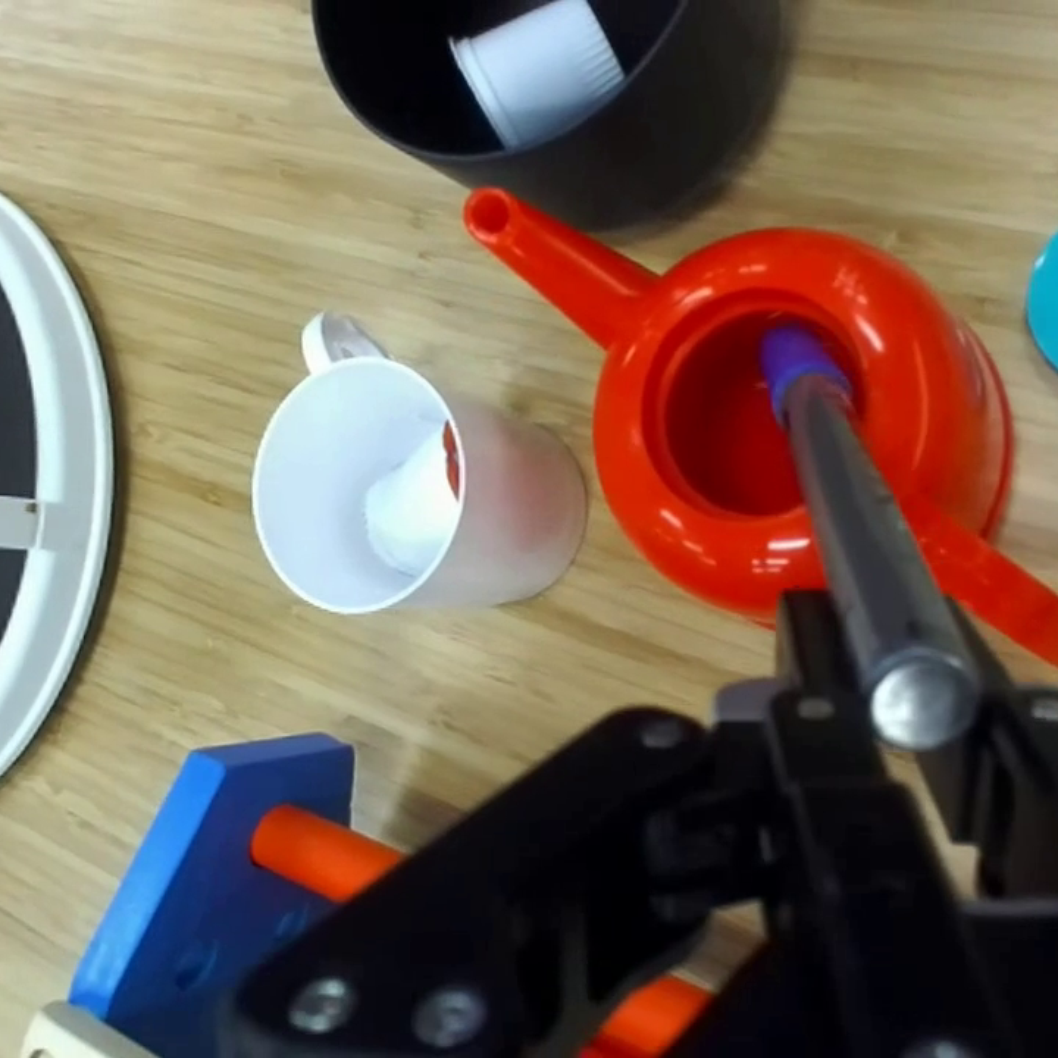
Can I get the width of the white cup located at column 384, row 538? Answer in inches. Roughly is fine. 3 inches.
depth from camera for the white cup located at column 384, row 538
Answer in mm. 334 millimeters.
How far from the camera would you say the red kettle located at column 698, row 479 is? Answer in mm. 274 millimeters.
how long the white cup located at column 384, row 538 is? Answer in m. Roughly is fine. 0.10 meters.
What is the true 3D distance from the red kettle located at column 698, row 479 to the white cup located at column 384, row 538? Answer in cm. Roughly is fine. 11 centimeters.
